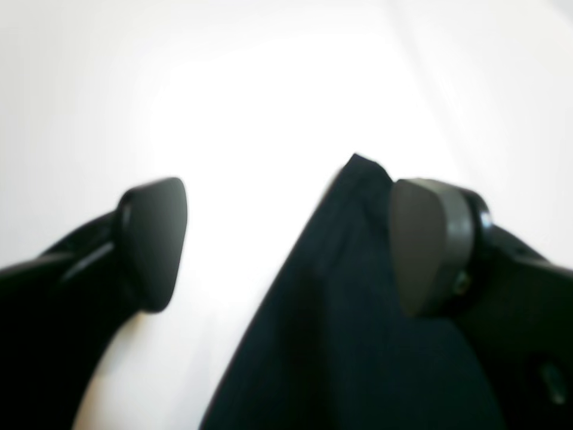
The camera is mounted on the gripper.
Q1. What's the camera depth reading for the surface at <470, 57>?
A1. 27.4 centimeters.

Q2. What's the camera depth reading for the surface at <484, 104>?
A2. 26.4 centimeters.

Q3. What's the camera depth reading for the surface at <443, 94>?
A3. 25.5 centimeters.

Q4. What's the camera depth reading for the surface at <344, 83>?
A4. 23.5 centimeters.

Q5. What's the camera depth reading for the surface at <427, 401>?
A5. 18.5 centimeters.

Q6. What's the camera depth reading for the surface at <46, 146>?
A6. 17.7 centimeters.

Q7. Find the real distance, not the image one, between the surface at <470, 57> and the surface at <484, 104>.
A7. 4.6 centimeters.

Q8. Say how far the surface at <443, 94> is from the surface at <344, 83>.
A8. 8.4 centimeters.

